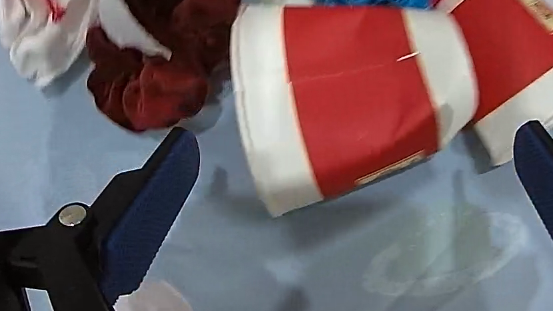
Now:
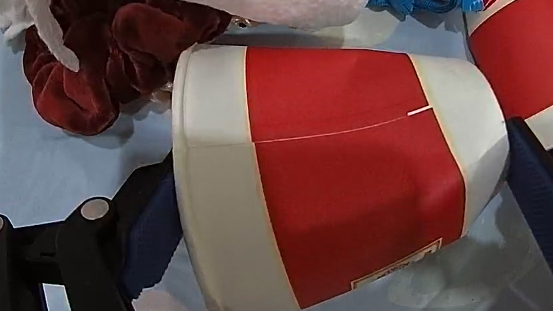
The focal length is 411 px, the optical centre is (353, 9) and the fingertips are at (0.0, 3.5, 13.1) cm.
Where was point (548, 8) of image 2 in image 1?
[500, 2]
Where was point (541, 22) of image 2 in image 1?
[494, 17]
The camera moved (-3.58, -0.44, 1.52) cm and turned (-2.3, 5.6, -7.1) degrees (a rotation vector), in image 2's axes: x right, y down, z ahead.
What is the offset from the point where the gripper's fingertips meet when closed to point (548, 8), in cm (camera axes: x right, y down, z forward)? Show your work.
In image 1: (500, 2)
Lens distortion: too large to triangulate
Depth by eye ≈ 16.5 cm
Right of the camera ≈ 8.5 cm
Down from the camera ≈ 0.0 cm
Offset = (right, down, depth) - fingertips = (8.5, 0.0, 16.5) - (0.0, 3.5, 13.1) = (8.5, -3.5, 3.4) cm
Between the fingers? no
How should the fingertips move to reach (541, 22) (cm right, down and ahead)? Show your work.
In image 1: (494, 17)
Lens distortion: too large to triangulate
Depth by eye ≈ 16.1 cm
Right of the camera ≈ 8.0 cm
Down from the camera ≈ 0.6 cm
Offset = (right, down, depth) - fingertips = (8.0, 0.6, 16.1) - (0.0, 3.5, 13.1) = (8.0, -2.9, 3.0) cm
Between the fingers? no
